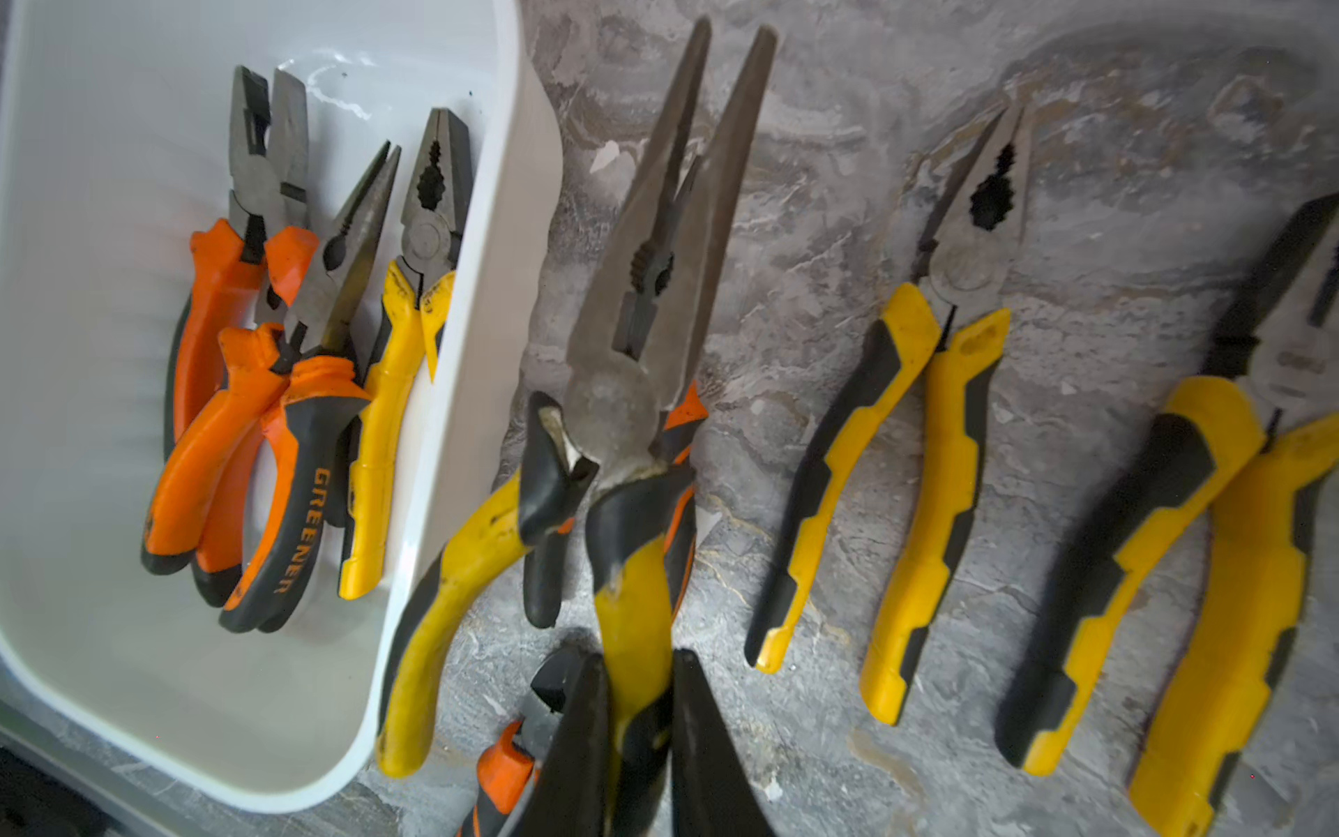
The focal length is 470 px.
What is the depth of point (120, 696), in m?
0.158
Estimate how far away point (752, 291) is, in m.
0.165
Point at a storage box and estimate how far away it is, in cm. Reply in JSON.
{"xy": [248, 713], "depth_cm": 16.2}
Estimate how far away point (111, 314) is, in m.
0.174
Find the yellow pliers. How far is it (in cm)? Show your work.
Pixel: (420, 274)
Endpoints: (355, 598), (454, 114)
Size in pixels = √((454 - 355)² + (598 - 114)²) = 494 px
True size ≈ 17.8 cm
Distance = focal length × true size / size in pixels = 470 × 17.8 / 494 = 16.9 cm
